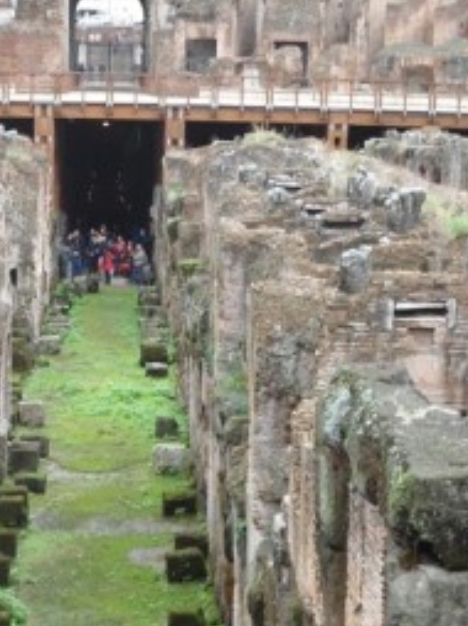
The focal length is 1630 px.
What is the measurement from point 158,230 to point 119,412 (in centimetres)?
1476

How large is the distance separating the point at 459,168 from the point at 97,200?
20.5 meters

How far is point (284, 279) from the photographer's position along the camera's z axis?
44.6 feet

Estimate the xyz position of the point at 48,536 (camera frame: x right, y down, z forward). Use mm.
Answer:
(-2196, 2633, 19124)

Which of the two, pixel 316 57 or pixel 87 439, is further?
pixel 316 57

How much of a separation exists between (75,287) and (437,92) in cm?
1297

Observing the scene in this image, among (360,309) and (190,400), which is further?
(190,400)

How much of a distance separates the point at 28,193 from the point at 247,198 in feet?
37.3

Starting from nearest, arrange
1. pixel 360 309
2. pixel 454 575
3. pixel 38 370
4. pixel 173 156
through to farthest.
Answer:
pixel 454 575 < pixel 360 309 < pixel 38 370 < pixel 173 156

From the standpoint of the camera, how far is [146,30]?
207 feet

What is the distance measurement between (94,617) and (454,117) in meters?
29.5

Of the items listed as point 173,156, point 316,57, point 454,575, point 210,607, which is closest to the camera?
point 454,575

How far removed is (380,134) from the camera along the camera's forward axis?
45.4 m

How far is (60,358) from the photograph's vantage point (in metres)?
30.2

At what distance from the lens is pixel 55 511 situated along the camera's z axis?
20.2 m

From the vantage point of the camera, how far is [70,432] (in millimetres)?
24145

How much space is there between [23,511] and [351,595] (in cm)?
1240

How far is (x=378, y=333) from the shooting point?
38.0ft

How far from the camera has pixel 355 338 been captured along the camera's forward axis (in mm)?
11486

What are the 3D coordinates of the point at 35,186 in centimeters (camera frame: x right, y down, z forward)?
(-406, -259, 3345)

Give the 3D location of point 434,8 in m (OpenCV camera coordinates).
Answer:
(7.03, -10.66, 58.53)

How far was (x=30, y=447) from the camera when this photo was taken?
2218 centimetres

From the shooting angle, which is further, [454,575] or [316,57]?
[316,57]
